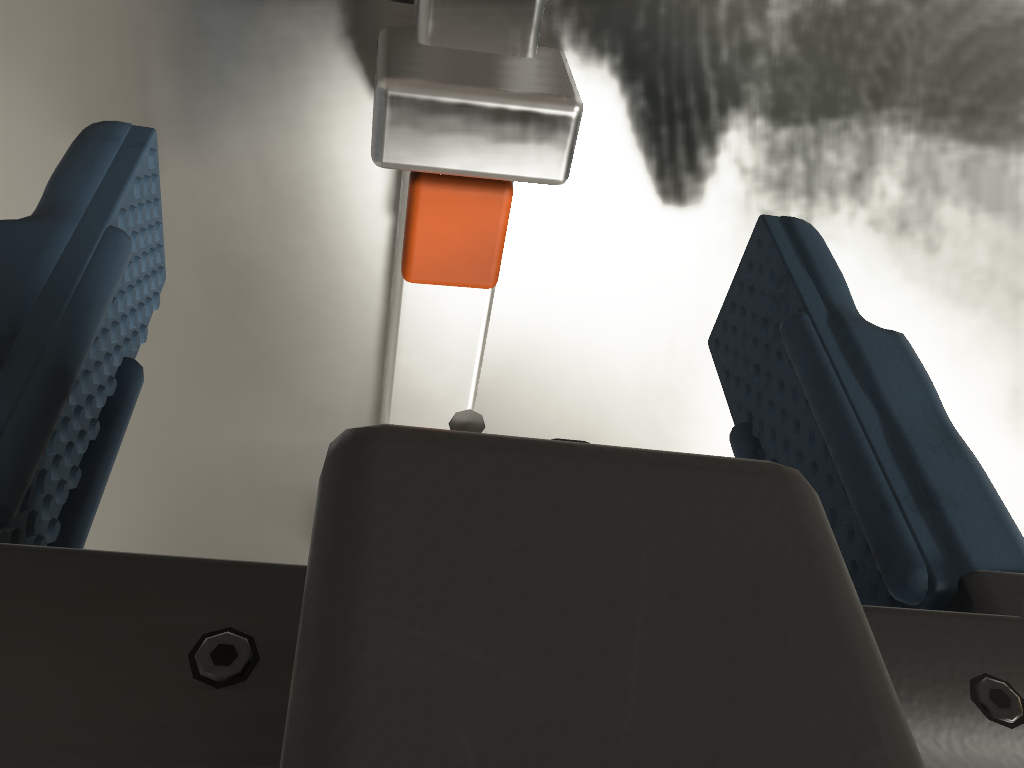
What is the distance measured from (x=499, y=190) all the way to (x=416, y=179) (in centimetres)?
1.4

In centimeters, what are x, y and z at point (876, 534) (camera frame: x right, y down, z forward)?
(4.1, 1.7, 10.6)

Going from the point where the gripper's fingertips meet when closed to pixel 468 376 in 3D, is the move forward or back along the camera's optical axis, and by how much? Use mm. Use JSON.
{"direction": "forward", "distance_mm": 40}

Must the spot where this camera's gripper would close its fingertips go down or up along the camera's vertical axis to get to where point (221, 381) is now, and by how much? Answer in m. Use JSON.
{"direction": "down", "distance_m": 0.023}

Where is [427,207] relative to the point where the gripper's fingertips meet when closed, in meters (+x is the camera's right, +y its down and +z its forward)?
(-0.006, -0.007, 0.006)

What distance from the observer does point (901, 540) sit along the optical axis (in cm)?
10.4

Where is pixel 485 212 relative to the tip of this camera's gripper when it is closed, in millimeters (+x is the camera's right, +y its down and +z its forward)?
(4, -7, 8)

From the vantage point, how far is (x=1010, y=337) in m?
0.21

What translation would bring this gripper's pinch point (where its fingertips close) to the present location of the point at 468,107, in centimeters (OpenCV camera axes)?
(0.2, -1.9, -1.4)

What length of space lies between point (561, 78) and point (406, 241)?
0.130 ft

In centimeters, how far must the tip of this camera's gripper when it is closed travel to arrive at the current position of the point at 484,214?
1.1

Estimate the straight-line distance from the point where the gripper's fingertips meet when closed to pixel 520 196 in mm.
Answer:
28

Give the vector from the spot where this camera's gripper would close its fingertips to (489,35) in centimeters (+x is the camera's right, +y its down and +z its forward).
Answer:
(0.5, -3.3, -0.5)

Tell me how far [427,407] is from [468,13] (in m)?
0.08

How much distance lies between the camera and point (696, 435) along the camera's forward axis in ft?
0.74

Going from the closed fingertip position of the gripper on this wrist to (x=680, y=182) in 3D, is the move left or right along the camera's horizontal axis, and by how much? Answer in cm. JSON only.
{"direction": "right", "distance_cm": 4.1}

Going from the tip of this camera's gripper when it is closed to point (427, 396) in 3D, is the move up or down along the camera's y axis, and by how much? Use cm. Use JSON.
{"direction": "down", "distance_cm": 2.6}

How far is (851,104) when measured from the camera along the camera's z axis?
0.17 meters

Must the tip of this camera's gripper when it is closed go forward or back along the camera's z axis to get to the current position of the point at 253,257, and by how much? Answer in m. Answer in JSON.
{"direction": "forward", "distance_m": 0.026}

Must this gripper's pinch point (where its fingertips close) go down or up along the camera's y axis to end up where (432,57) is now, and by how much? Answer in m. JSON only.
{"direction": "up", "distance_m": 0.028}
